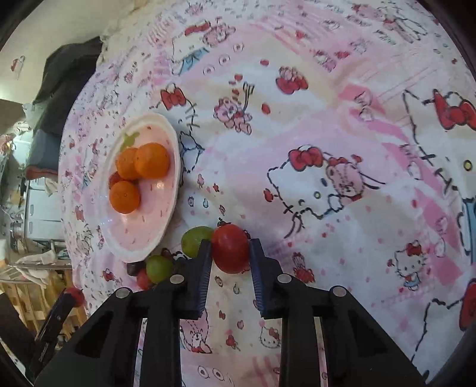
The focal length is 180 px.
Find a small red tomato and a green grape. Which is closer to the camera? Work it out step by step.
Small red tomato: at (230, 249), depth ≈ 11.9 cm
Green grape: at (195, 240), depth ≈ 14.6 cm
Depths: 11.9 < 14.6
Closer to the camera: small red tomato
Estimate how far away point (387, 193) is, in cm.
8.0
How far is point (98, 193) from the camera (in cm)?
25.4
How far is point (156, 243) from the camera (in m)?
0.170
